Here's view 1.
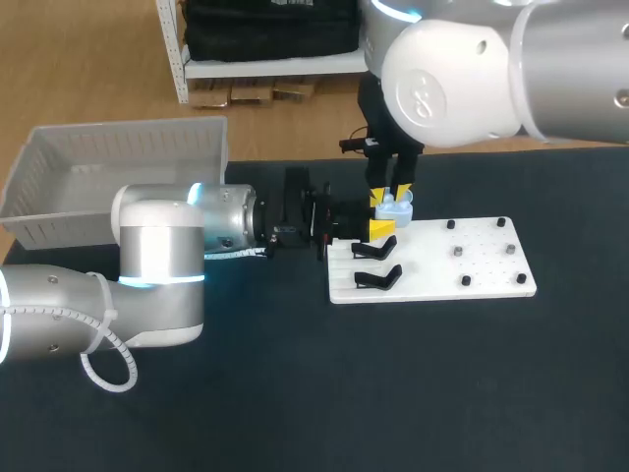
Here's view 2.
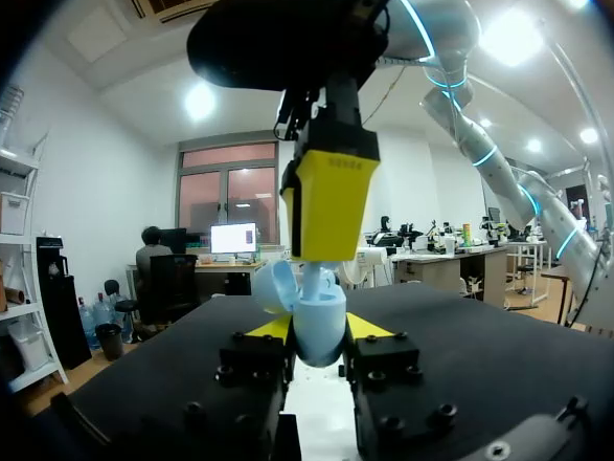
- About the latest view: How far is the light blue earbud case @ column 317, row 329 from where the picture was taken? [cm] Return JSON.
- {"estimate_cm": 8.4}
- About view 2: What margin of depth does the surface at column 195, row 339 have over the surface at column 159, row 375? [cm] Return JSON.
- {"estimate_cm": 12.7}
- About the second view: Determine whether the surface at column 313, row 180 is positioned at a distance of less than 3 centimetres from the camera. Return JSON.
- {"estimate": false}
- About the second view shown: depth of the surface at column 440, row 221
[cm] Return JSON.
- {"estimate_cm": 272.3}
